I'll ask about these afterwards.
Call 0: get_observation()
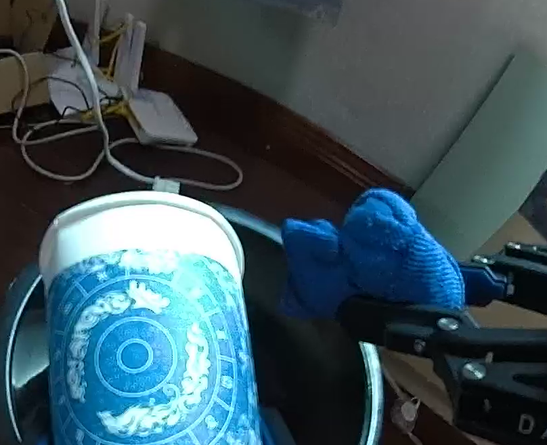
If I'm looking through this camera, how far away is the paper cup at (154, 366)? 8.2 centimeters
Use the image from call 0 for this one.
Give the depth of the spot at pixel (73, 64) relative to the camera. 65.8 centimeters
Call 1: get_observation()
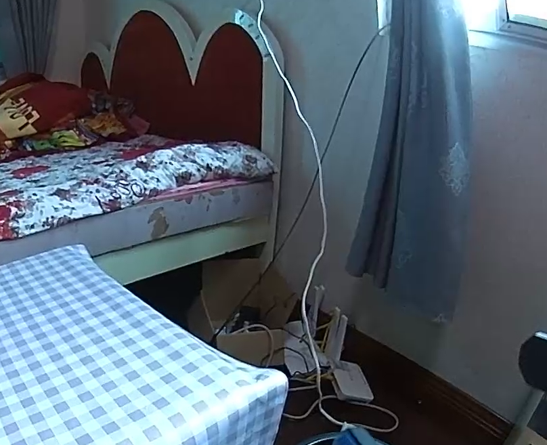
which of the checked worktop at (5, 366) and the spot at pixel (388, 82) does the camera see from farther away The spot at pixel (388, 82)
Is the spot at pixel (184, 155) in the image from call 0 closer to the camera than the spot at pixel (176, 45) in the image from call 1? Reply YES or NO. YES
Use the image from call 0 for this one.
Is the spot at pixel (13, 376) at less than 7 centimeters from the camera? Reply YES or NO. NO
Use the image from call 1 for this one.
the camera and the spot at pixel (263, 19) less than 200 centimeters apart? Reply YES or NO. YES
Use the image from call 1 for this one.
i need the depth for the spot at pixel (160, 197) 99.4 centimeters
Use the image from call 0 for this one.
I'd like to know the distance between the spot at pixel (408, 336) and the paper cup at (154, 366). 9.2 centimeters
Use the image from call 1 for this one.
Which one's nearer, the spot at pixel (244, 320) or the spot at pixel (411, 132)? The spot at pixel (411, 132)
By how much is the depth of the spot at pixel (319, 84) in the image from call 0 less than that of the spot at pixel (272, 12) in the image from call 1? 46.8 centimeters
